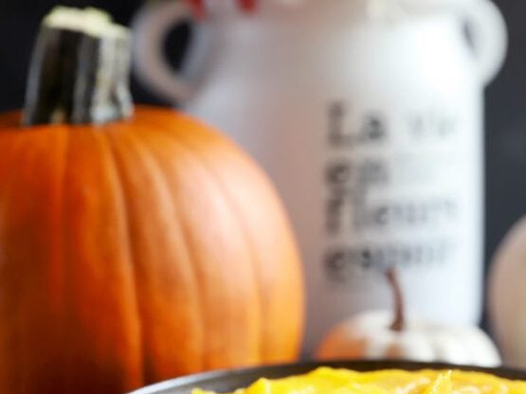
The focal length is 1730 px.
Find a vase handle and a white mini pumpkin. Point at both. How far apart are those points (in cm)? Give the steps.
Vase handle: pixel (154, 47), depth ≈ 85.0 cm
White mini pumpkin: pixel (407, 339), depth ≈ 76.4 cm
Gap in the image plane ≈ 18.4 cm
Depth gap = 85.0 - 76.4 = 8.6 cm
Total distance = sqrt(gap in the image plane^2 + depth gap^2) = sqrt(18.4^2 + 8.6^2) = 20.3 cm
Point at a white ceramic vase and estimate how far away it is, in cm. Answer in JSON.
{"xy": [353, 134], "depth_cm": 82.1}
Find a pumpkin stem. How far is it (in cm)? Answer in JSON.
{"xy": [79, 70], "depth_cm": 72.1}
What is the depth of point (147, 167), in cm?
71.1
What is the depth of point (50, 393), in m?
0.701
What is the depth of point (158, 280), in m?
0.704
